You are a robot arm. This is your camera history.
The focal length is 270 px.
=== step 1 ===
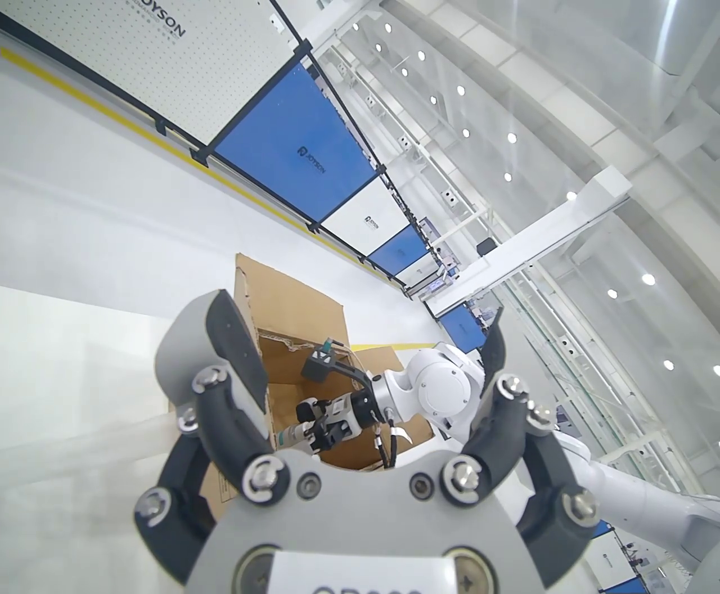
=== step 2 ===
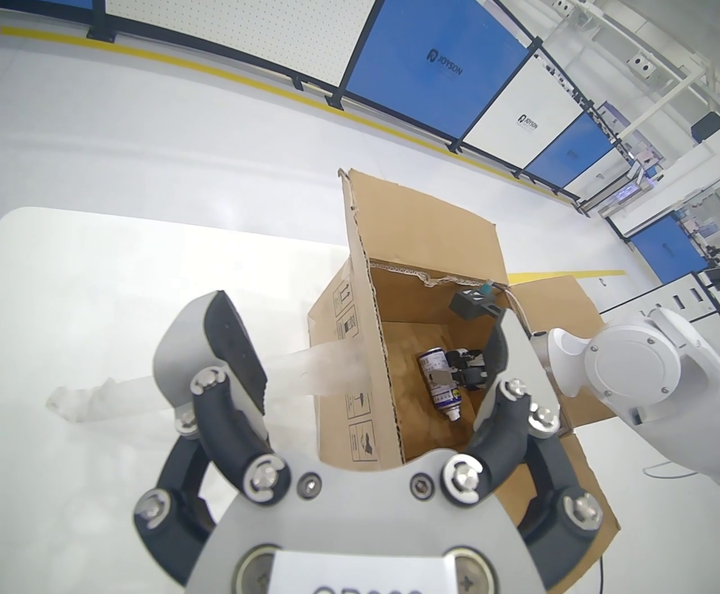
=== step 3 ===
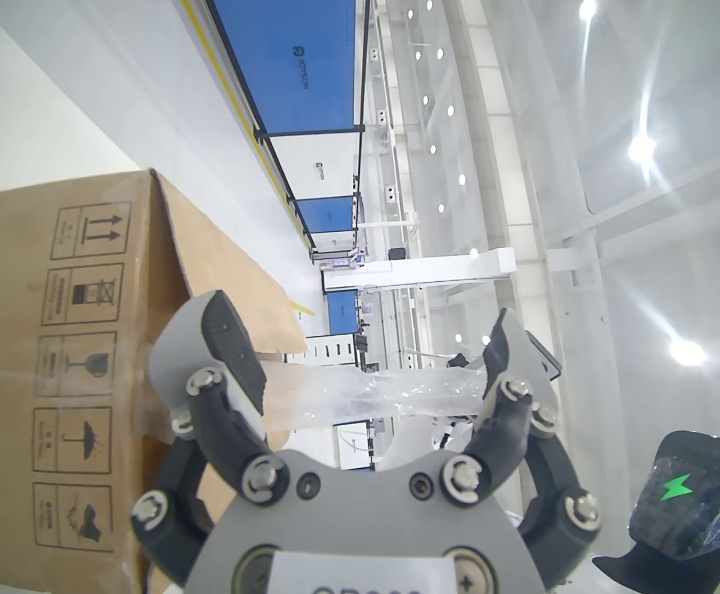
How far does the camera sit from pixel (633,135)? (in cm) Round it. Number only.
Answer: 332
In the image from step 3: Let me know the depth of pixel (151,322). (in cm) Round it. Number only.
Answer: 15
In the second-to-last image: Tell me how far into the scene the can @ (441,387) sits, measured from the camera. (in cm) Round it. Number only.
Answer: 41
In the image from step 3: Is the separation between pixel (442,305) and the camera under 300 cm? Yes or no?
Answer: No
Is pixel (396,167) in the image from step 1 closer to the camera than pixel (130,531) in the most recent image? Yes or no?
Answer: No
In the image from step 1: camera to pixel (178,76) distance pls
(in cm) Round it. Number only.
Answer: 158
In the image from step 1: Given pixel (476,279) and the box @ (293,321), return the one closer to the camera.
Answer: box @ (293,321)
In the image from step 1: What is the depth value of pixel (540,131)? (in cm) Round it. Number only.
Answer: 682
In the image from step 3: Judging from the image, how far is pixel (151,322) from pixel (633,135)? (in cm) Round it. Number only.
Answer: 541
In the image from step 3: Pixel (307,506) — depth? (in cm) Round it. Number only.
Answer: 5
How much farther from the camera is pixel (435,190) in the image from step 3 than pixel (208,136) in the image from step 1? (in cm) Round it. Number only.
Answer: 607
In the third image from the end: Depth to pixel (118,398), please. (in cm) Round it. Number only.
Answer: 34
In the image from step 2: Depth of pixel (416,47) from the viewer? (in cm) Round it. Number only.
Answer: 194
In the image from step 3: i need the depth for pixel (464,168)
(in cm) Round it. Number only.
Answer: 722
